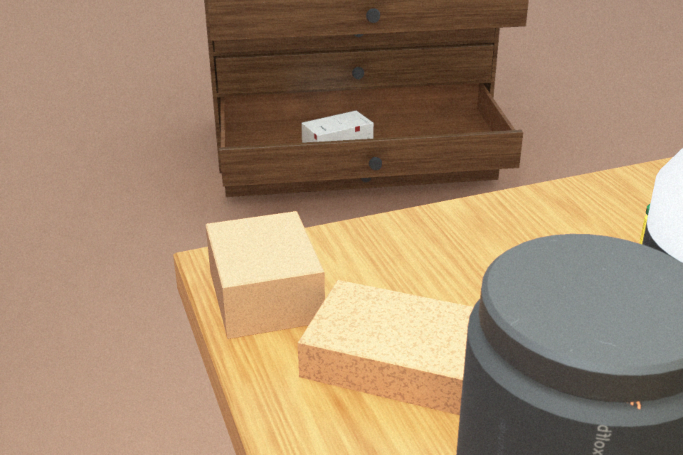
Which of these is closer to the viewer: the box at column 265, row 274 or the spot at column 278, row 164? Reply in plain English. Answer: The box at column 265, row 274 is the nearer one.
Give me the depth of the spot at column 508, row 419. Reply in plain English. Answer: Its depth is about 29.2 cm.
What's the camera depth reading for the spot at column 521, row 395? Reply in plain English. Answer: Estimated at 28.4 cm.
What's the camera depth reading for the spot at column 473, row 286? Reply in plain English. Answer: Somewhere near 50.2 cm.
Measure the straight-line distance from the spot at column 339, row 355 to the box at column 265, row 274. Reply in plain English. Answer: Somewhere around 6.5 cm.
